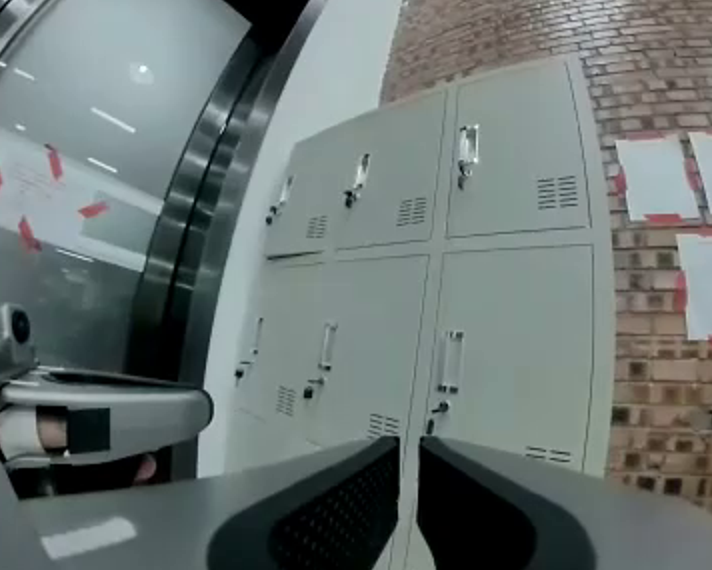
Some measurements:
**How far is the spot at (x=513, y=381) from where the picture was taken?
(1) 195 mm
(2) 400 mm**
2

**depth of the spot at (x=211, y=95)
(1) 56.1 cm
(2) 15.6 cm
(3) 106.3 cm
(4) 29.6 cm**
3

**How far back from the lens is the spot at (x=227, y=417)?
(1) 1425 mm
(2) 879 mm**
2

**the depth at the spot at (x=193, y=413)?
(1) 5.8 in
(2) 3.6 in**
1

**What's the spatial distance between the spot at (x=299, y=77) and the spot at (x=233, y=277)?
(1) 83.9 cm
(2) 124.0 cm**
1

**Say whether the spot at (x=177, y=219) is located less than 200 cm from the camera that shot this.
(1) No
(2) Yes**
2

